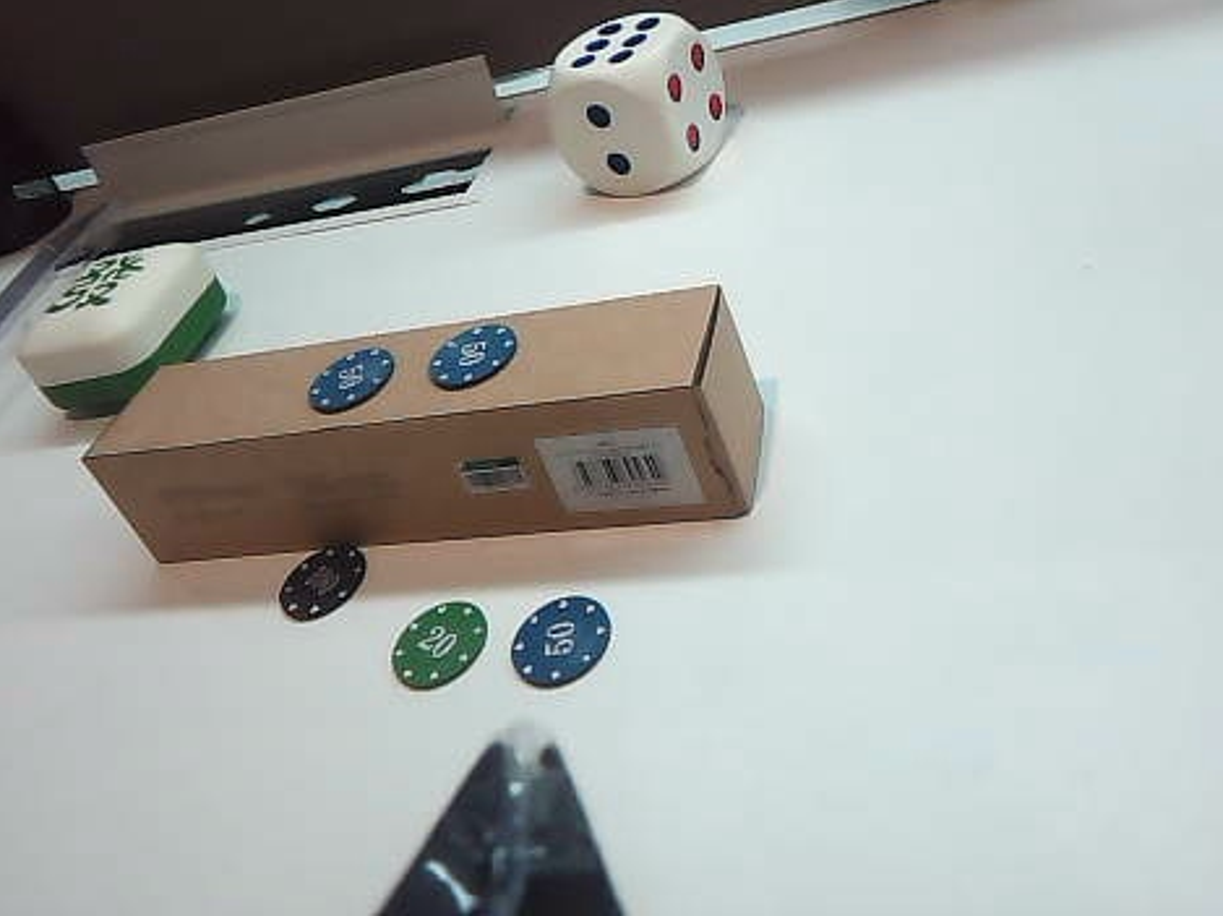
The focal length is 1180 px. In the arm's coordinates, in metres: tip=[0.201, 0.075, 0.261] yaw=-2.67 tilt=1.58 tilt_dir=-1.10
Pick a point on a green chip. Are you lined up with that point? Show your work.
Green chip: at (439, 645)
Spot straight below the gripper: below the image
Error right in the image ≈ -0.158 m
Error up in the image ≈ 0.257 m
Image right, in the arm's axes = (cos(yaw), sin(yaw)) = (cos(-2.67), sin(-2.67)) = (-0.891, -0.454)
Image up, in the arm's axes = (-sin(yaw), cos(yaw)) = (0.454, -0.891)
Move = error right × image right + error up × image up = -0.158 × (-0.891, -0.454) + 0.257 × (0.454, -0.891) = (0.257, -0.157) m
Target = tip + move = (0.201, 0.075) + (0.257, -0.157) = (0.458, -0.082) m
Length of the move = √(0.257² + (-0.157)²) = 0.301 m
Lined up (within 0.02 m)? 0.301 ≥ 0.02, so no
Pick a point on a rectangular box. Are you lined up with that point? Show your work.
Rectangular box: at (413, 431)
Spot straight below the gripper: below the image
Error right in the image ≈ -0.152 m
Error up in the image ≈ 0.312 m
Image right, in the arm's axes = (cos(yaw), sin(yaw)) = (cos(-2.67), sin(-2.67)) = (-0.891, -0.454)
Image up, in the arm's axes = (-sin(yaw), cos(yaw)) = (0.454, -0.891)
Move = error right × image right + error up × image up = -0.152 × (-0.891, -0.454) + 0.312 × (0.454, -0.891) = (0.277, -0.209) m
Target = tip + move = (0.201, 0.075) + (0.277, -0.209) = (0.478, -0.134) m
Length of the move = √(0.277² + (-0.209)²) = 0.347 m
Lined up (within 0.02 m)? 0.347 ≥ 0.02, so no
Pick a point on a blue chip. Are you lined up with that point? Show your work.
Blue chip: at (561, 638)
Spot straight below the gripper: below the image
Error right in the image ≈ -0.106 m
Error up in the image ≈ 0.245 m
Image right, in the arm's axes = (cos(yaw), sin(yaw)) = (cos(-2.67), sin(-2.67)) = (-0.891, -0.454)
Image up, in the arm's axes = (-sin(yaw), cos(yaw)) = (0.454, -0.891)
Move = error right × image right + error up × image up = -0.106 × (-0.891, -0.454) + 0.245 × (0.454, -0.891) = (0.206, -0.170) m
Target = tip + move = (0.201, 0.075) + (0.206, -0.170) = (0.407, -0.095) m
Length of the move = √(0.206² + (-0.170)²) = 0.267 m
Lined up (within 0.02 m)? 0.267 ≥ 0.02, so no
